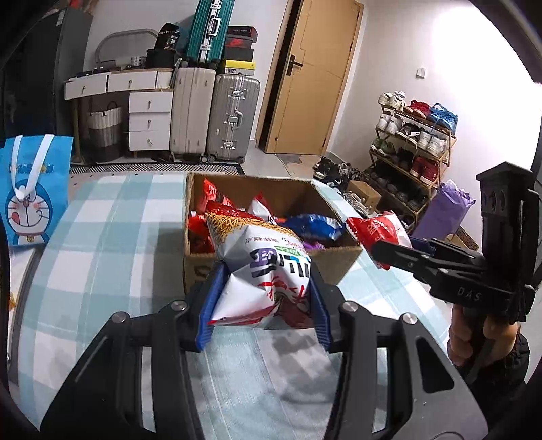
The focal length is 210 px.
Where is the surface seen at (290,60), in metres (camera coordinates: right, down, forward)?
(0.246, -1.435, 1.591)

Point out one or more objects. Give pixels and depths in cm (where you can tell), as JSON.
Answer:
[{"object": "cardboard box", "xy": [338, 264], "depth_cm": 23.2}, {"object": "shoe rack", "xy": [413, 145], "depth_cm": 116.7}, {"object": "white noodle snack bag", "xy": [264, 270], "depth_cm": 9.6}, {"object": "blue cartoon bag", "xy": [30, 189]}]

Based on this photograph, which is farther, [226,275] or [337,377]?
[337,377]

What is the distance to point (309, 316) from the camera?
97 mm

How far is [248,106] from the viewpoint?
1.47 metres

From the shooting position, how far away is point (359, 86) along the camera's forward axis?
1.91m

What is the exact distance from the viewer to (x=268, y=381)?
173 millimetres

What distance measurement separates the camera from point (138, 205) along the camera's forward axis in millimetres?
366

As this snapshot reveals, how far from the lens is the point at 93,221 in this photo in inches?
11.61

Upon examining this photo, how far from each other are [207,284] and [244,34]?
6.145 ft

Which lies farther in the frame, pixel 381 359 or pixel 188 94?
pixel 188 94

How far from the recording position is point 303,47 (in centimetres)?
154.4

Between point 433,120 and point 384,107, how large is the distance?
514 mm

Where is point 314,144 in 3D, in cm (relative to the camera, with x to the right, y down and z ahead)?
(59.8, -81.6, 239.7)

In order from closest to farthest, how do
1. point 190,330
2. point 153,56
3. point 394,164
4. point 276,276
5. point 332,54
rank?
point 190,330, point 276,276, point 153,56, point 394,164, point 332,54

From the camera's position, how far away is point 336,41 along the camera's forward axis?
1.60m

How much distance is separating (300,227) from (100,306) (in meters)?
0.29

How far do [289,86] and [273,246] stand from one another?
2088mm
